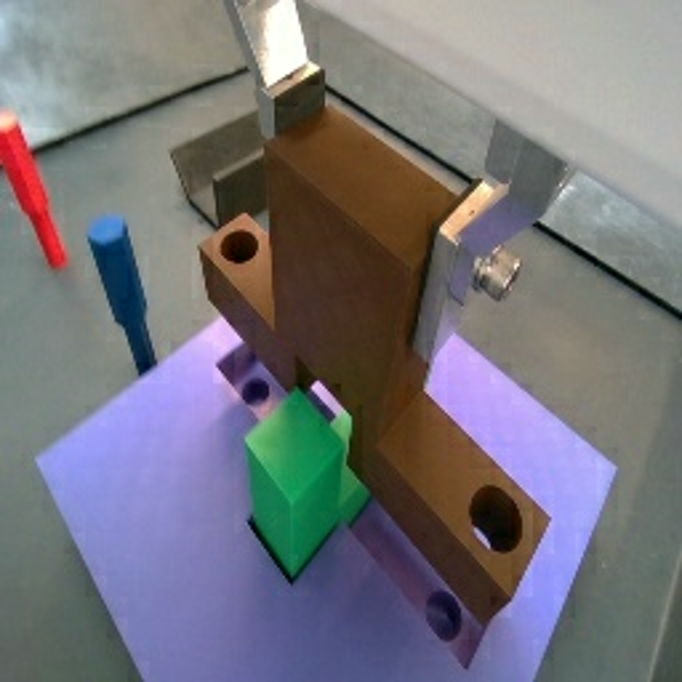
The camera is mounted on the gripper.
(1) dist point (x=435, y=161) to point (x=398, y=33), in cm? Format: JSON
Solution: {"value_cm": 47.4}
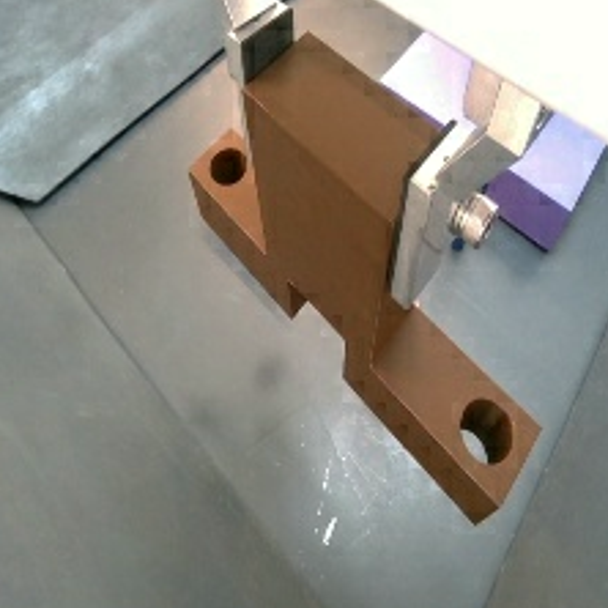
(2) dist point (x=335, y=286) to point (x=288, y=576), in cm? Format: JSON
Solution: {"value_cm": 24.5}
